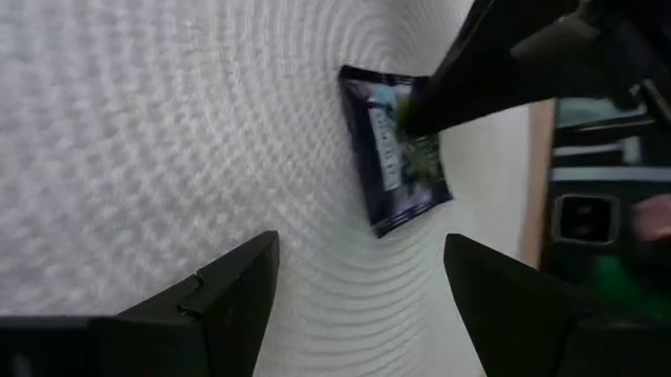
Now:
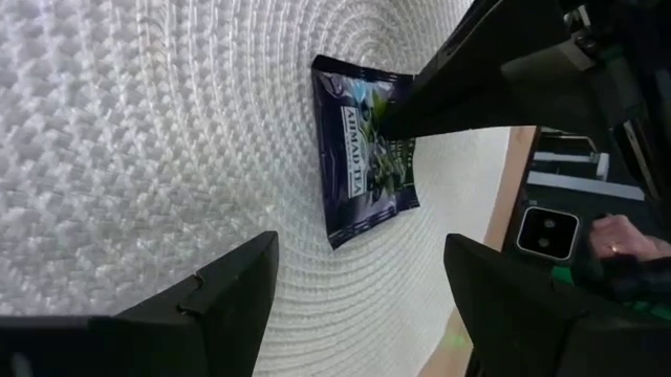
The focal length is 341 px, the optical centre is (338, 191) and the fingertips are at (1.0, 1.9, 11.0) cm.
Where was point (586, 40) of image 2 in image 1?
[590, 12]
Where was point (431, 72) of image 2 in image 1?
[445, 68]
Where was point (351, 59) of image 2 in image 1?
[372, 66]
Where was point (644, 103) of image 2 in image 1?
[659, 60]
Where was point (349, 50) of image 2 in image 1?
[369, 58]
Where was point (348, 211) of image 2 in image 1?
[388, 203]
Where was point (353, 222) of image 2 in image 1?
[394, 214]
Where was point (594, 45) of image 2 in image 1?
[598, 16]
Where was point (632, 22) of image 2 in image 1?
out of view
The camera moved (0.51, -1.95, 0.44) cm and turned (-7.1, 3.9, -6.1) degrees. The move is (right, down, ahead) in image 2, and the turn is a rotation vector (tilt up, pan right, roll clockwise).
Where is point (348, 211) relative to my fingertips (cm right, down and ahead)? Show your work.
Match in image 1: (388, 203)
Lens distortion: small
Without the rotation = (388, 203) rotated by (7.1, -3.9, 6.1) degrees = (365, 165)
Shift in y = 165 − 211 = -46 px
Pixels from centre = 165 − 191 = -26 px
Depth = (focal length × move down − pixels from centre × move ahead) / shift = (341 × (-1.95) − (-26) × 0.44) / (-46) = (-664.95 − (-11.44)) / (-46) = -653.51 / (-46) = 14.2 cm
Right of the camera = (x − centre x) × depth / focal length = (348 − 338) × 14.2 / 341 = 0.4 cm
Down from the camera = (y − centre y) × depth / focal length = (211 − 191) × 14.2 / 341 = 0.8 cm
Offset = (right, down, depth) − fingertips = (0.4, 0.8, 14.2) − (1.0, 1.9, 11.0) = (-0.6, -1.1, 3.2) cm
Between the fingers? no
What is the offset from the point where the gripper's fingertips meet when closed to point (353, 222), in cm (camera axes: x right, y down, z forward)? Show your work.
Match in image 1: (394, 214)
Lens distortion: small
Without the rotation = (394, 214) rotated by (7.1, -3.9, 6.1) degrees = (370, 176)
Shift in y = 176 − 222 = -46 px
Pixels from centre = 176 − 191 = -15 px
Depth = (focal length × move down − pixels from centre × move ahead) / shift = (341 × (-1.95) − (-15) × 0.44) / (-46) = (-664.95 − (-6.6)) / (-46) = -658.35 / (-46) = 14.3 cm
Right of the camera = (x − centre x) × depth / focal length = (353 − 338) × 14.3 / 341 = 0.6 cm
Down from the camera = (y − centre y) × depth / focal length = (222 − 191) × 14.3 / 341 = 1.3 cm
Offset = (right, down, depth) − fingertips = (0.6, 1.3, 14.3) − (1.0, 1.9, 11.0) = (-0.4, -0.6, 3.3) cm
Between the fingers? no
